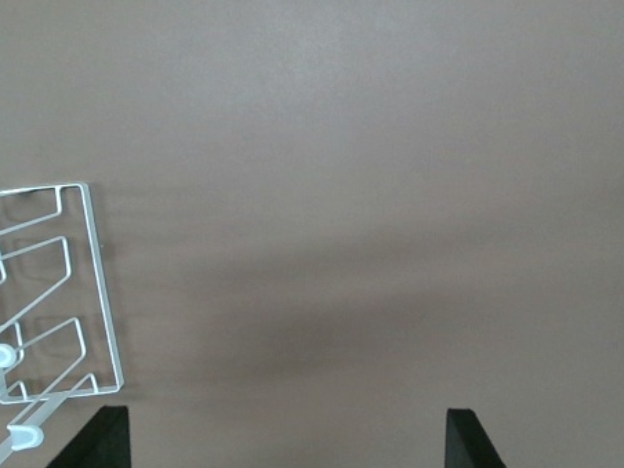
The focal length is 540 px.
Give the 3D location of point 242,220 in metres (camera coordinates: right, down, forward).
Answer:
(-0.071, -0.015, 0.553)

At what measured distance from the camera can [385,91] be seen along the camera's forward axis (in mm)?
523

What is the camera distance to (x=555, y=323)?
56.6cm

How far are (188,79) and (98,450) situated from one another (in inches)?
17.68

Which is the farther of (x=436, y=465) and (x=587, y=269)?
(x=436, y=465)

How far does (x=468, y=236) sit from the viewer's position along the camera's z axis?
0.55 m

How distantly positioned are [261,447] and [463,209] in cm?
34.2

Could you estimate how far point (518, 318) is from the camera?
0.56 meters

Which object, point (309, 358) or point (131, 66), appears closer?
point (131, 66)

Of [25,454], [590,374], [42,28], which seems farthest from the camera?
[25,454]

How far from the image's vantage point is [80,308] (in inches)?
22.67

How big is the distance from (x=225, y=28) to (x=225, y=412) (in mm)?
404

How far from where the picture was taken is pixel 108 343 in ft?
1.91

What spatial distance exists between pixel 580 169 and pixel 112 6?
19.38 inches

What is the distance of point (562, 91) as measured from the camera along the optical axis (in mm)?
518

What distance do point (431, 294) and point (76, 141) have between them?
0.40 metres

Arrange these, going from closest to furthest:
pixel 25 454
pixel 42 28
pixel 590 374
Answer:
pixel 42 28, pixel 590 374, pixel 25 454

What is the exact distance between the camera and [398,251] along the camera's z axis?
0.56 metres

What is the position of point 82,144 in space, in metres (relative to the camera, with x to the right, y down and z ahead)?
(-0.232, -0.091, 0.542)

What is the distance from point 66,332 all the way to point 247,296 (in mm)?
199

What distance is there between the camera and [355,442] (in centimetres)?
59.9

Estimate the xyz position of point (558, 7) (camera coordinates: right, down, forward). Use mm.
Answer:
(239, -220, 502)

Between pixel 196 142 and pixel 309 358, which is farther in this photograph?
pixel 309 358
